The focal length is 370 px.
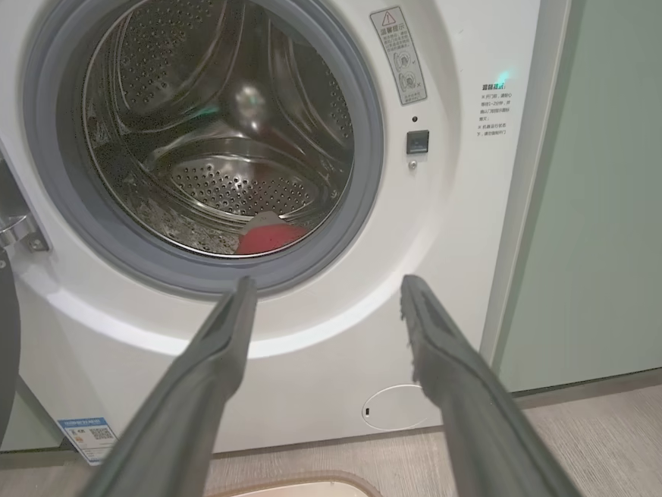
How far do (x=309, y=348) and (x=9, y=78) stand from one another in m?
0.402

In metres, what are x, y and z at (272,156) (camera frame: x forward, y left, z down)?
(0.688, 0.107, -0.169)

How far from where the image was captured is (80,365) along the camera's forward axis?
465mm

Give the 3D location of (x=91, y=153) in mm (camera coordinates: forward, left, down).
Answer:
(407, 261, -103)

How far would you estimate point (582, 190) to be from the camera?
391 millimetres

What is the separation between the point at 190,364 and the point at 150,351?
43.7cm

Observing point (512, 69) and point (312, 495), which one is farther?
point (312, 495)

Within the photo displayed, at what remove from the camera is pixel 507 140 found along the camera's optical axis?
348 millimetres

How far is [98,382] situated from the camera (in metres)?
0.481

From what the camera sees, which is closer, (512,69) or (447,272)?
(512,69)

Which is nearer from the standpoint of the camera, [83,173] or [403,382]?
[83,173]

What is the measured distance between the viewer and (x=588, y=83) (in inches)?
13.07

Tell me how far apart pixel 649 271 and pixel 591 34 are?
32.6 centimetres

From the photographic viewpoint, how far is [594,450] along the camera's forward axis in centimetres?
56.2

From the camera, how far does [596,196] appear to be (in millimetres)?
398

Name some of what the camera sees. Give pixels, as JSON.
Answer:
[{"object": "steel drum", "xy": [221, 124]}]

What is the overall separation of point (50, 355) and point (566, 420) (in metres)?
0.768

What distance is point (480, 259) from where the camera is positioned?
1.377 ft
